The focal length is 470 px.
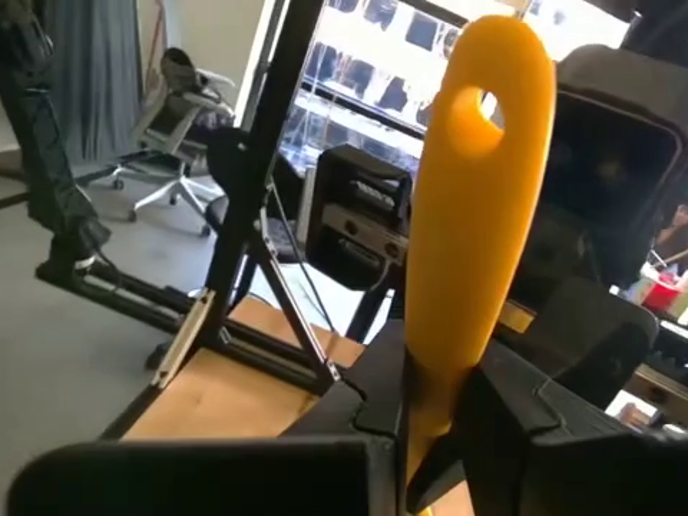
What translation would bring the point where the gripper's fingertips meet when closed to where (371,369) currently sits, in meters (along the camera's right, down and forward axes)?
(-0.016, 0.000, -0.029)

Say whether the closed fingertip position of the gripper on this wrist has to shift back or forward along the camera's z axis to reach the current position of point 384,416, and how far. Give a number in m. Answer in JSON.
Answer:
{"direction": "back", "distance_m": 0.045}

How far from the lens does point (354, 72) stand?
3.571 metres

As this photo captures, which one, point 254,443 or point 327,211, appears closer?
point 254,443

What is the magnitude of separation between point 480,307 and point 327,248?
137 millimetres

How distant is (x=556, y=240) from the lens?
0.521ft

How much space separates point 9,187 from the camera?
266.3 cm

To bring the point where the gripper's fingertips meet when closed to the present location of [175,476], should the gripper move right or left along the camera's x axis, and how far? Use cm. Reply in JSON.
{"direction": "left", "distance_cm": 3.4}

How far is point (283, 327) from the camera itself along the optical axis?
2.954ft

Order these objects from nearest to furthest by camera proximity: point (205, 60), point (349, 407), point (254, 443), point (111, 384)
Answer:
point (254, 443), point (349, 407), point (111, 384), point (205, 60)

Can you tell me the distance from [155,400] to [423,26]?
3370 mm

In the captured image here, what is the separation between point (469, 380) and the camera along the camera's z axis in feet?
0.262

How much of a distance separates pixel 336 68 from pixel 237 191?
3235 millimetres

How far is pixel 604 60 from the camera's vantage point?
0.147 m

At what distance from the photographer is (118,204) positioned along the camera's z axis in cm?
283.3

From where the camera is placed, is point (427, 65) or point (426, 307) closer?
point (426, 307)

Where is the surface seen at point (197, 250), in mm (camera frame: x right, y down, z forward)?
(-812, -44, 2692)

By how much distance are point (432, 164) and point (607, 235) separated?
119mm

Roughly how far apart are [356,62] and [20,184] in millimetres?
2311

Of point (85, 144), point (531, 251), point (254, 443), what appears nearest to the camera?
point (254, 443)

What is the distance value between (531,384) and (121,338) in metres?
2.107

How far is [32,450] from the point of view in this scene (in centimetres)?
143.4

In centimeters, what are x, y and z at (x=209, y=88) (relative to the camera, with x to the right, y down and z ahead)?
(-69.0, -88.5, 249.4)

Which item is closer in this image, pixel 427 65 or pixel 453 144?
pixel 453 144

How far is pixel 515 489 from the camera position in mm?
62

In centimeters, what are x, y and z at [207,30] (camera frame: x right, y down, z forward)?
(-94.1, -157.7, 331.7)

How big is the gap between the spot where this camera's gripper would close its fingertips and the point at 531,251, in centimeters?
7.7
